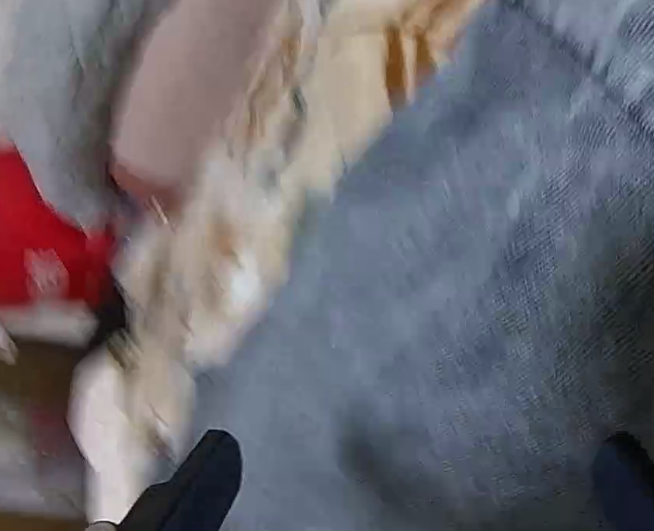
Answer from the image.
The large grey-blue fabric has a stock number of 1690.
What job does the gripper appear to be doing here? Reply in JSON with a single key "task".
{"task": "handling or sorting fabric items"}
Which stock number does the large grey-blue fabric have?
The large grey-blue fabric has stock number 1690.
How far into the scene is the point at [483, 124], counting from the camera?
The camera is 12.8 cm from the point at [483, 124].
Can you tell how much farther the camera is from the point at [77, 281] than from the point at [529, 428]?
Estimated 78.5 cm.
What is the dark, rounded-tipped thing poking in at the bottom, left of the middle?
It looks like one of the gripper's fingers.
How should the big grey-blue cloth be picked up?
Pinch a fold and lift gently.
